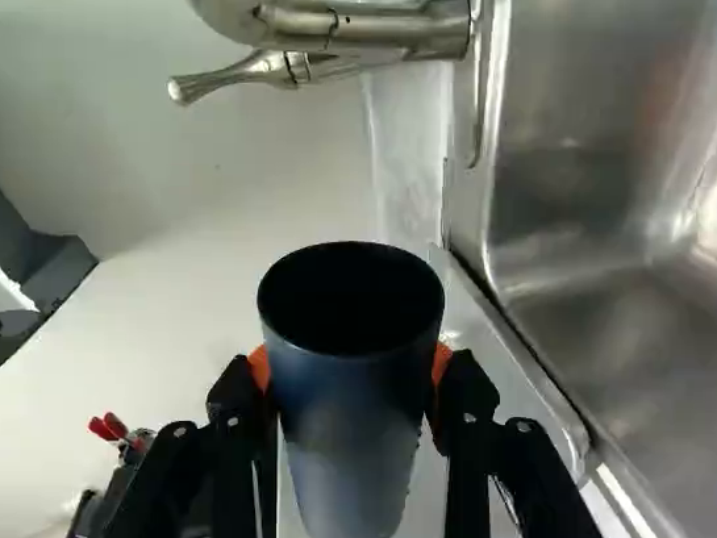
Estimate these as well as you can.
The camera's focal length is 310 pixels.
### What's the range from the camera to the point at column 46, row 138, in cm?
Depth: 36.6 cm.

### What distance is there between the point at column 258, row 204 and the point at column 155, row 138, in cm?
About 14.4 cm.

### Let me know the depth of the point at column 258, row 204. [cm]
45.9 cm, roughly.

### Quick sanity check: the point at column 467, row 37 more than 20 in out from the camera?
no

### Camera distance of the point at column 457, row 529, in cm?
Around 8.5 cm.

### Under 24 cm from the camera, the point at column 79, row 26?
no

